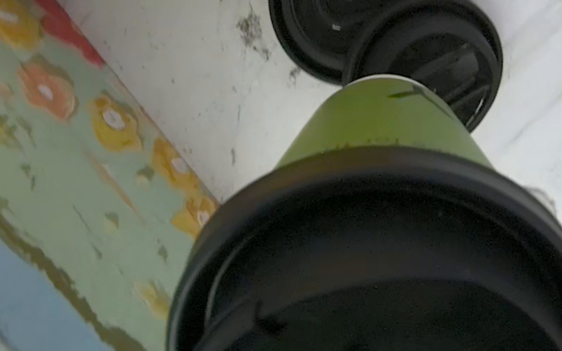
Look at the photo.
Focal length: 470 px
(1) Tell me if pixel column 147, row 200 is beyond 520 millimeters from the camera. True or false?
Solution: False
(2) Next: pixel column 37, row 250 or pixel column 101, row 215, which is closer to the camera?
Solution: pixel column 37, row 250
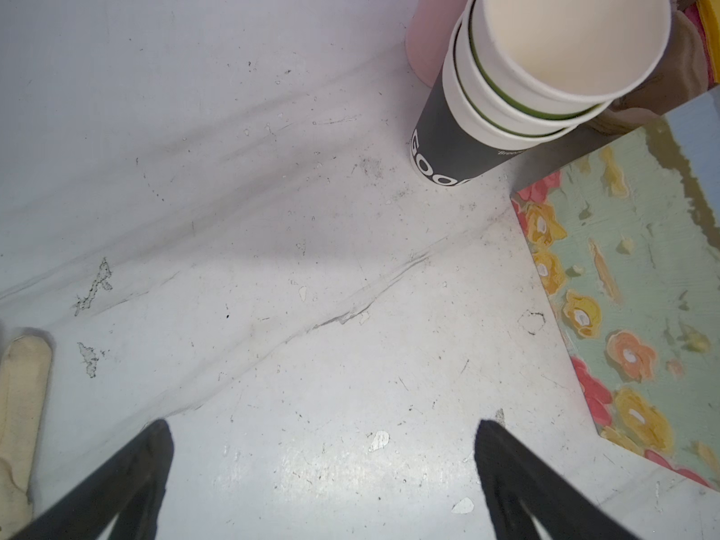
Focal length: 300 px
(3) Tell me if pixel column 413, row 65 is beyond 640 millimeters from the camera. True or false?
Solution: False
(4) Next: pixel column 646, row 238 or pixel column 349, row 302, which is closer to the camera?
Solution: pixel column 646, row 238
